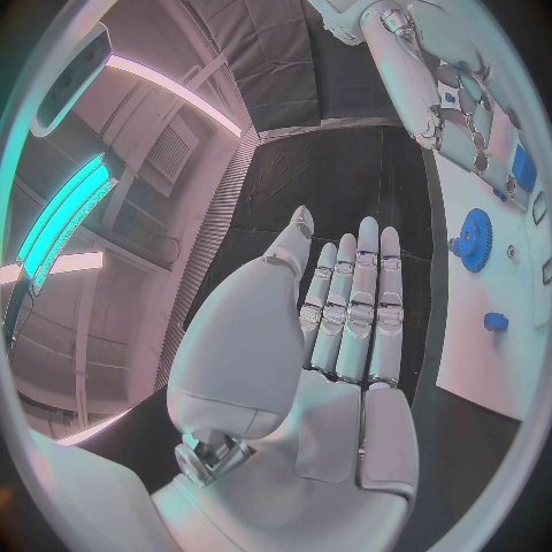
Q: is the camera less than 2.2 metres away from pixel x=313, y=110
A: Yes
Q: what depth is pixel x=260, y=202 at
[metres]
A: Roughly 1.063 metres from the viewpoint.
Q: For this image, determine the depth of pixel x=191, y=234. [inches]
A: Looks like 59.7 inches.
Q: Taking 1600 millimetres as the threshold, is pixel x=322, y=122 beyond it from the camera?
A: No
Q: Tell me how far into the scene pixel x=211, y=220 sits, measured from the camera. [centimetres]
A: Roughly 138.4 centimetres from the viewpoint.
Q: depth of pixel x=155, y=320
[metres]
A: It's roughly 1.428 metres from the lens.
